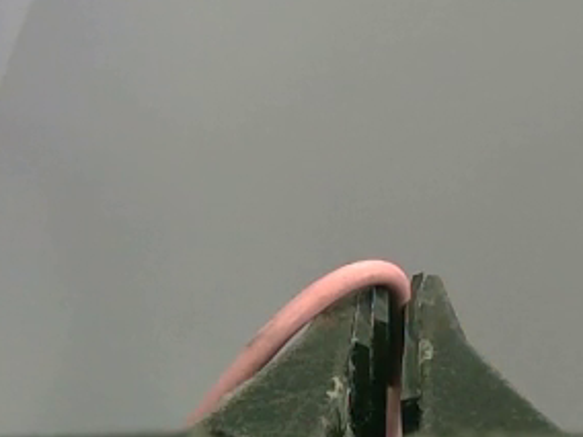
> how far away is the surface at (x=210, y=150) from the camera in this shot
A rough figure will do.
74 centimeters
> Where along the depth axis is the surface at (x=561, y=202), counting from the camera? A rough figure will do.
55 centimeters
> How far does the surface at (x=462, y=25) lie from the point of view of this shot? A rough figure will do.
59 centimeters
